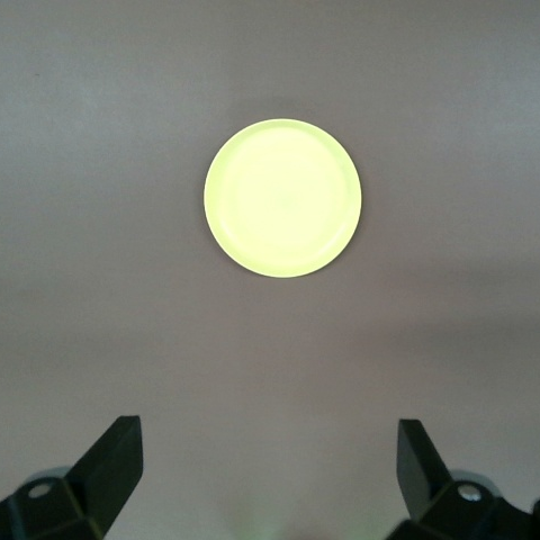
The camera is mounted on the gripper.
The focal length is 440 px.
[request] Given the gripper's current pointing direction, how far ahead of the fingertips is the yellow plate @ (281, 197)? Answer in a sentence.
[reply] To be level with the yellow plate @ (281, 197), the gripper must still advance 0.377 m.
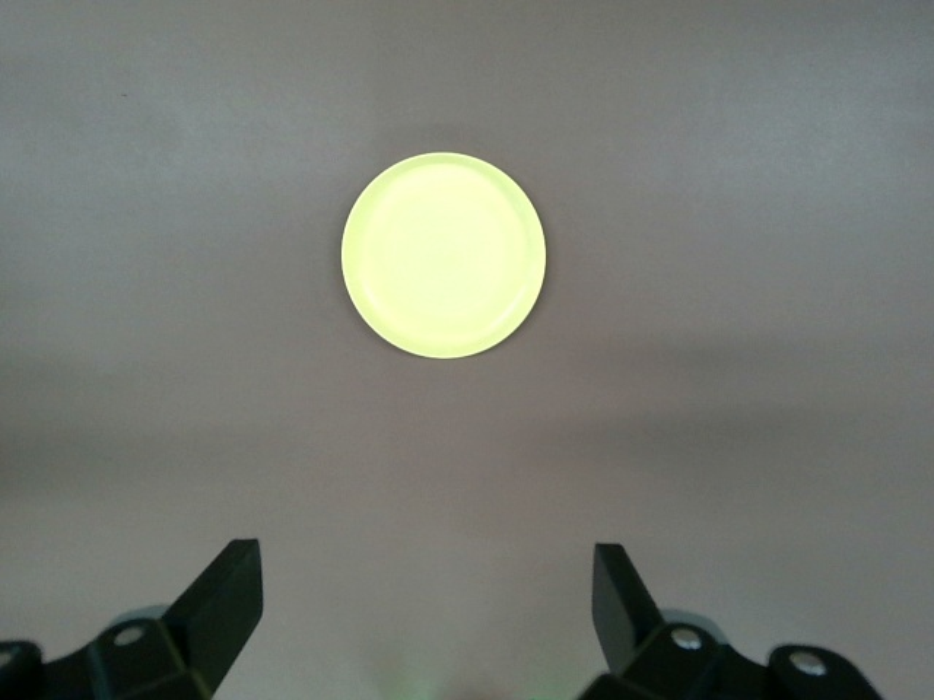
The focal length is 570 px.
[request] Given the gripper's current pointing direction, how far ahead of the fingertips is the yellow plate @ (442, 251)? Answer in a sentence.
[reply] To be level with the yellow plate @ (442, 251), the gripper must still advance 0.376 m.
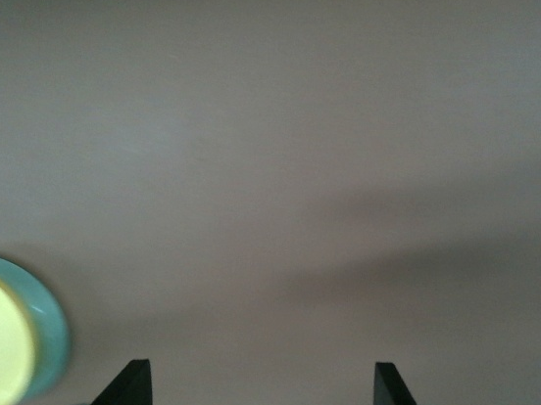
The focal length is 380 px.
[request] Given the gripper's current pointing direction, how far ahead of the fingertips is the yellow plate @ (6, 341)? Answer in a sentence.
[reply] To be level with the yellow plate @ (6, 341), the gripper must still advance 0.212 m.
